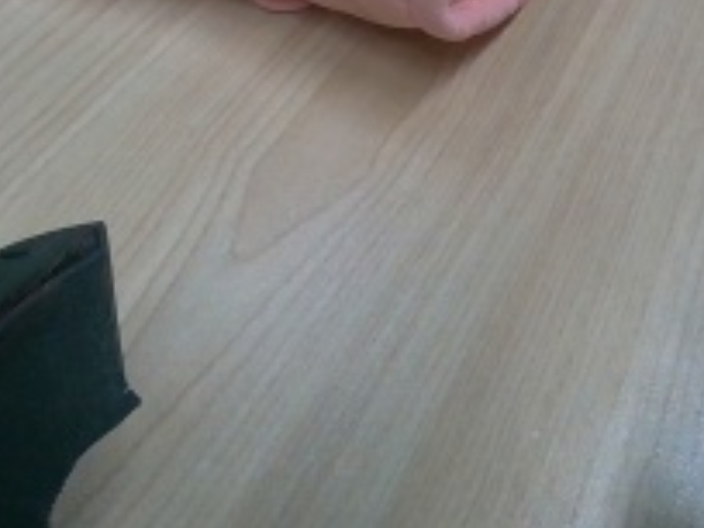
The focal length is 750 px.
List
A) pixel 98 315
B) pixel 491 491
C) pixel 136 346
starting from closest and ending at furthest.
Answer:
pixel 98 315, pixel 491 491, pixel 136 346

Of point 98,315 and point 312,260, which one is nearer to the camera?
point 98,315

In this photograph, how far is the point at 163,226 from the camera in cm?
15.3

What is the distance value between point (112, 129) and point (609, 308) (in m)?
0.113

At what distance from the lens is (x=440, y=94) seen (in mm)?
170

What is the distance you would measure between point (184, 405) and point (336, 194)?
0.170 ft

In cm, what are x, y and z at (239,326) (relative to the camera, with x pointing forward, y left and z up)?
(13.8, 2.0, -1.1)

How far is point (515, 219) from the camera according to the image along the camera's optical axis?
147 millimetres

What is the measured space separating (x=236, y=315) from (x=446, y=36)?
7.7cm

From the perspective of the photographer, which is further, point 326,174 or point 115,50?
point 115,50

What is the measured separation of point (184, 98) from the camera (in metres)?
0.175

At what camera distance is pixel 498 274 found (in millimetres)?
140

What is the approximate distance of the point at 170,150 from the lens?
0.165 m

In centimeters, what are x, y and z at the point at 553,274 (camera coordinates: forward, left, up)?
(13.9, -3.8, -0.2)

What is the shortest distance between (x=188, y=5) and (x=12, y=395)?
5.67 inches

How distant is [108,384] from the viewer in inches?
3.74

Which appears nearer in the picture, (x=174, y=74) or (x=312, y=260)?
(x=312, y=260)

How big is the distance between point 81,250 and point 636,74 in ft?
0.442

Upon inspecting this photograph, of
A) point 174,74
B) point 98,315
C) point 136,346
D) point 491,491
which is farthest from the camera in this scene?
point 174,74

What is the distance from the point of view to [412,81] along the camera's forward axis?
17.3 centimetres

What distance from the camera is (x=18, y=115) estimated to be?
0.574ft

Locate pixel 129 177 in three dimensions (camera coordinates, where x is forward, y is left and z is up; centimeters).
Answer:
(16.1, 4.7, 1.8)

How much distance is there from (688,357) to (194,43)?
0.134 m
